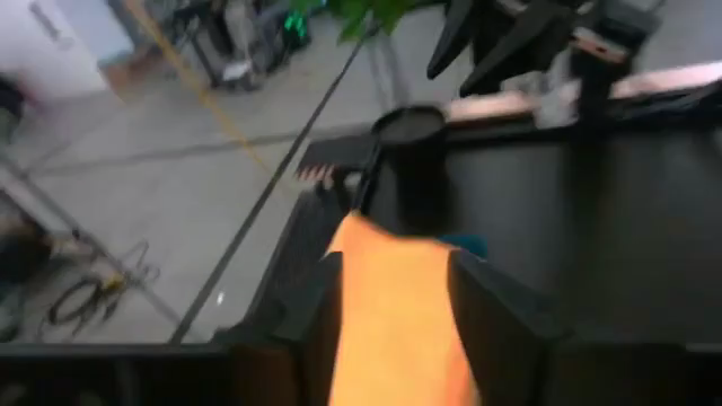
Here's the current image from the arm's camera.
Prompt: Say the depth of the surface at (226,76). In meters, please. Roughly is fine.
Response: The depth is 3.68 m.

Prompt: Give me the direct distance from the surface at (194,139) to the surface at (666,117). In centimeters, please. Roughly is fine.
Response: Approximately 298 cm.

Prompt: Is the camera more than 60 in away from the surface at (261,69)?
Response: yes

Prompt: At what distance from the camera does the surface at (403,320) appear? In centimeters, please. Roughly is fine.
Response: About 31 cm.

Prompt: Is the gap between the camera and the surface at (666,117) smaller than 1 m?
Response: yes

